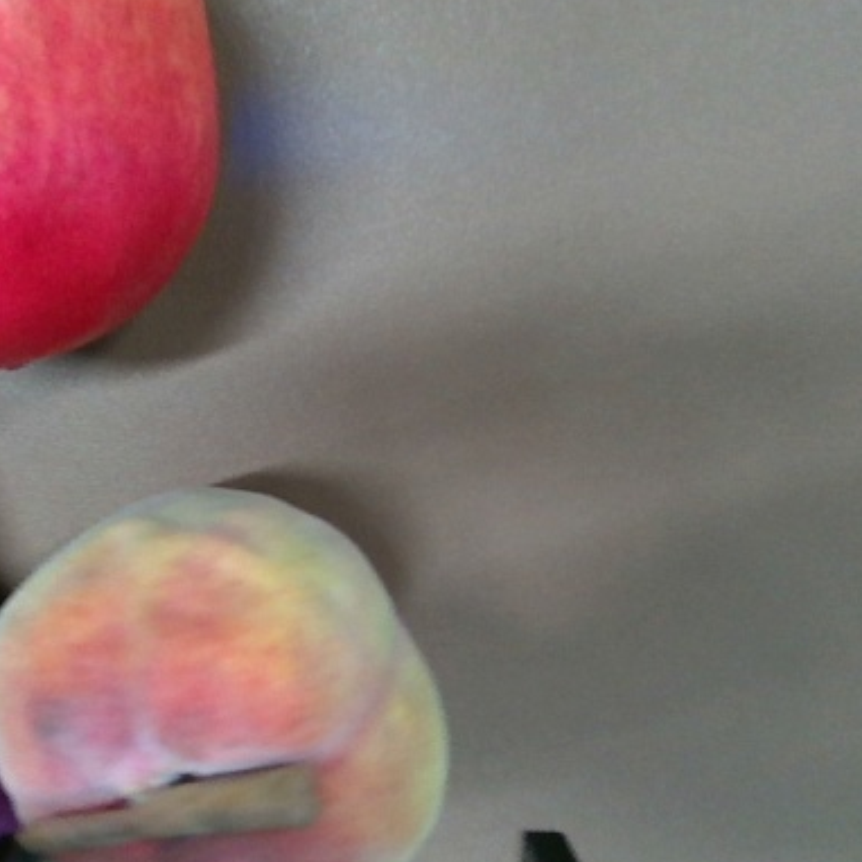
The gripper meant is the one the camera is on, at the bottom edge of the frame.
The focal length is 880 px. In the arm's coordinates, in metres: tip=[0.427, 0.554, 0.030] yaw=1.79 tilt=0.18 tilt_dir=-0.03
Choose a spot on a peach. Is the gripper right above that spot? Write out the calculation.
Peach: at (213, 635)
Where the gripper would land: (289, 856)
Gap right in the picture ≈ -0.007 m
Gap up in the picture ≈ 0.056 m
Picture right, in the arm's axes = (cos(yaw), sin(yaw)) = (cos(1.79), sin(1.79)) = (-0.217, 0.976)
Picture up, in the arm's axes = (-sin(yaw), cos(yaw)) = (-0.976, -0.217)
Move = gap right * picture right + gap up * picture up = -0.007 * (-0.217, 0.976) + 0.056 * (-0.976, -0.217) = (-0.053, -0.019) m
New position = tip + move = (0.427, 0.554) + (-0.053, -0.019) = (0.374, 0.535) m
Length of the move = sqrt((-0.053)^2 + (-0.019)^2) = 0.056 m
Lined up (within 0.02 m)? 0.056 >= 0.02, so no
